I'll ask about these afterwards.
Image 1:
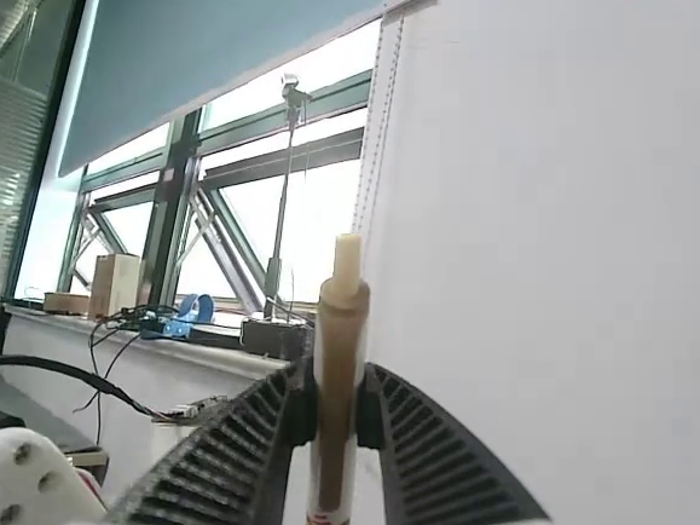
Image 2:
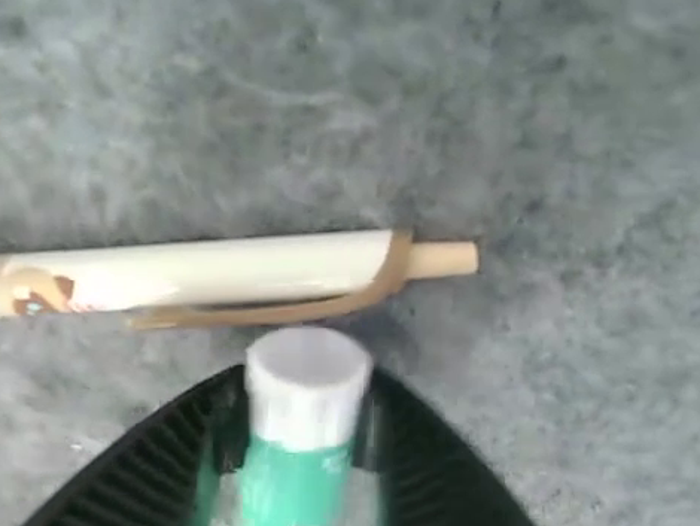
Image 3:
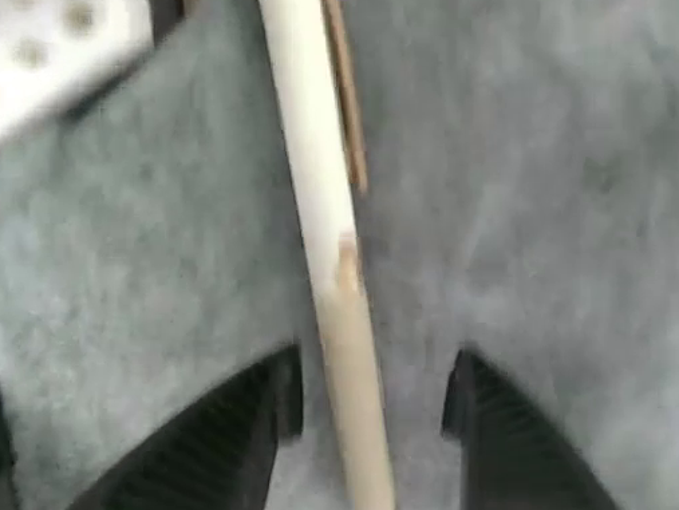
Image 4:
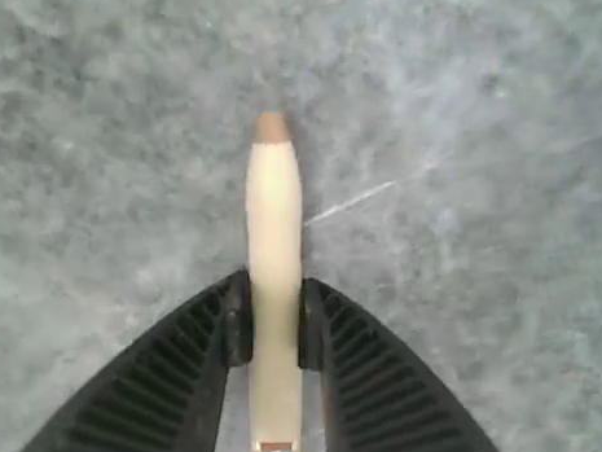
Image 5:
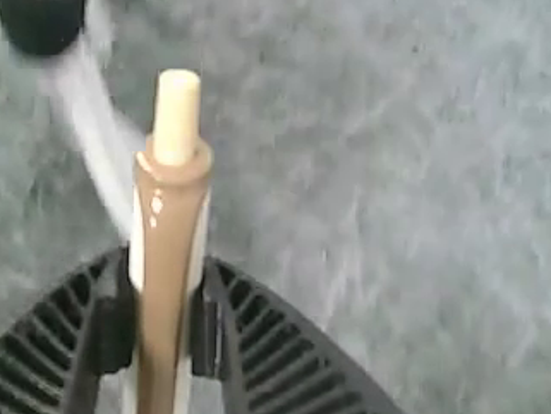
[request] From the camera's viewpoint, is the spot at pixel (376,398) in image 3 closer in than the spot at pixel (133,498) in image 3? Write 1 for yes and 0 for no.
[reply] 0
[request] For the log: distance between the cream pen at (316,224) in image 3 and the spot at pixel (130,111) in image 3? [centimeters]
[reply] 4.3 centimeters or so.
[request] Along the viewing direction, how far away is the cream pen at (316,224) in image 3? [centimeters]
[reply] About 11.7 centimeters.
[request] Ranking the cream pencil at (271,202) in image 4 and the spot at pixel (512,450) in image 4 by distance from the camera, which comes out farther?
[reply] The spot at pixel (512,450) in image 4 is deeper.
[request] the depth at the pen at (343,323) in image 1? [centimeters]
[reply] Roughly 11.3 centimeters.
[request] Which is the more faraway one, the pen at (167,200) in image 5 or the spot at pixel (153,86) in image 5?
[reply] The spot at pixel (153,86) in image 5 is deeper.
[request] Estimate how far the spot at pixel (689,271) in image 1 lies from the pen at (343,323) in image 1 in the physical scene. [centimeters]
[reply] Roughly 41.6 centimeters.
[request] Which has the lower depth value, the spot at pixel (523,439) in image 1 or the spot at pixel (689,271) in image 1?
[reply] I'd say the spot at pixel (689,271) in image 1.
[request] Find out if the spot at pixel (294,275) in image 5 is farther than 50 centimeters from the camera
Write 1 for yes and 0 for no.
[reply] 0
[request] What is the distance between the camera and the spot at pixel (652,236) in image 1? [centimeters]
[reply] 45.1 centimeters.
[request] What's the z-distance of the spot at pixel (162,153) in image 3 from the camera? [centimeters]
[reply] That's 12.2 centimeters.
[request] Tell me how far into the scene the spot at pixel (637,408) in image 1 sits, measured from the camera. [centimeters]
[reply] Its depth is about 43.4 centimeters.
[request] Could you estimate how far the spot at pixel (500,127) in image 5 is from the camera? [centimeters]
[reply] About 32.0 centimeters from the camera.
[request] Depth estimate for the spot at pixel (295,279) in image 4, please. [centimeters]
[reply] The depth is 12.8 centimeters.
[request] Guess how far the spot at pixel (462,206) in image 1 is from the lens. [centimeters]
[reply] Roughly 59.7 centimeters.
